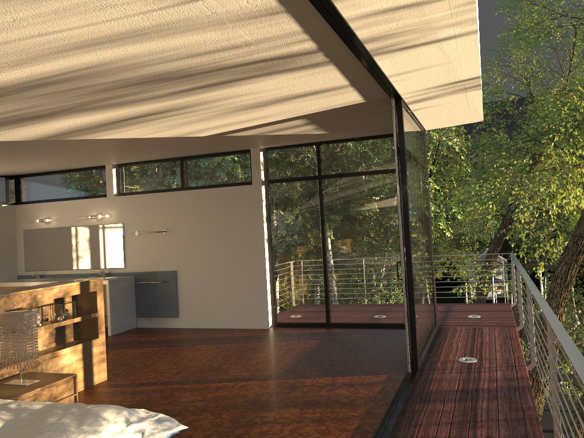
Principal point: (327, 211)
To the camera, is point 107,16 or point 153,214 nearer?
point 107,16

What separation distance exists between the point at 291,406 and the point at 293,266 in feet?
10.2

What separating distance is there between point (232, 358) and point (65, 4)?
4067 mm

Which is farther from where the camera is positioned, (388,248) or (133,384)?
(388,248)

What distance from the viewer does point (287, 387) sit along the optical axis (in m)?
4.29

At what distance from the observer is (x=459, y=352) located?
5.08m

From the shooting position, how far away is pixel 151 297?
292 inches

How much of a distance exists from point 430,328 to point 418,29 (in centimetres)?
348

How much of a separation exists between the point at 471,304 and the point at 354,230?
255 cm

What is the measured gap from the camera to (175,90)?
3336mm

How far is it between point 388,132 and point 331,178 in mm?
1048

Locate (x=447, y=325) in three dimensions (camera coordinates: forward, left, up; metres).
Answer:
(6.39, -1.52, -1.44)

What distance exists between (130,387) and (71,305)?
0.91m

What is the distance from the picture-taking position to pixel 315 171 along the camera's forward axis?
678 centimetres

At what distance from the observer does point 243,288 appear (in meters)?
6.97

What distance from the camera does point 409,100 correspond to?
16.0ft

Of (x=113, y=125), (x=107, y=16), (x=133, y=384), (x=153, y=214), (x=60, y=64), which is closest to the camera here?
(x=107, y=16)

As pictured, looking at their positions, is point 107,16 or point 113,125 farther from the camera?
point 113,125

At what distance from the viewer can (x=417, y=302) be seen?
4782mm

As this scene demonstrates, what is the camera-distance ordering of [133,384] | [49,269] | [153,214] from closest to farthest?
[133,384], [153,214], [49,269]

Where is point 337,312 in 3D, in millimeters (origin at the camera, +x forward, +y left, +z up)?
(6674, -132, -1342)

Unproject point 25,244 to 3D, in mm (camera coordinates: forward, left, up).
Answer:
(8148, 4871, -532)

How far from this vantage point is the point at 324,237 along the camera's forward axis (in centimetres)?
673
